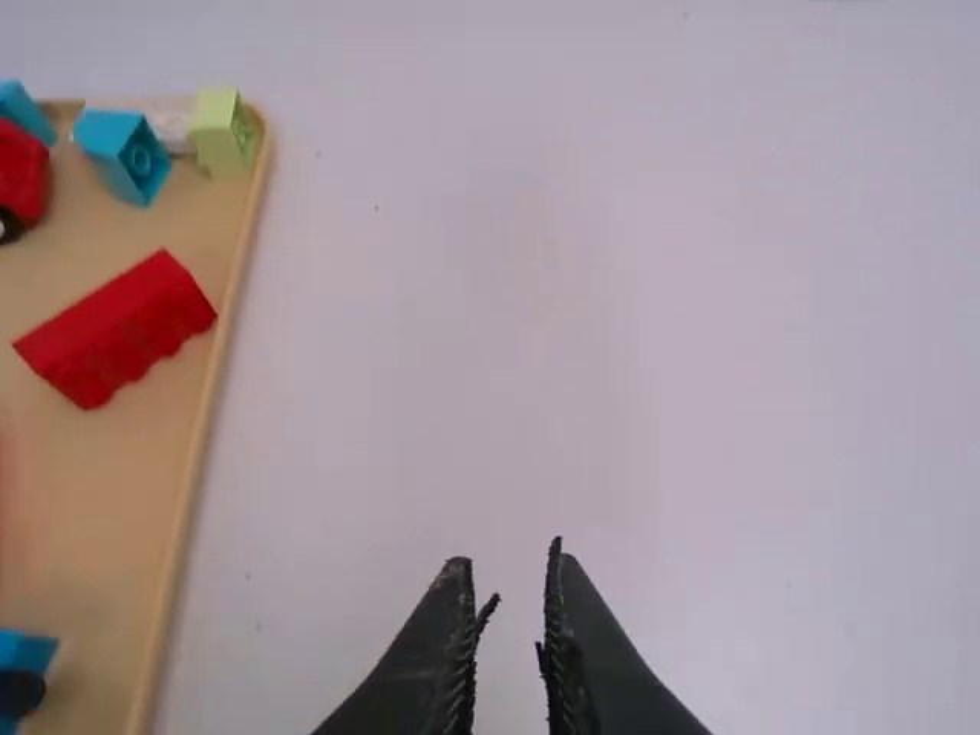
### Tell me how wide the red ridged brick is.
3.7cm

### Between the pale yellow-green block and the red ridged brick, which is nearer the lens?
The red ridged brick

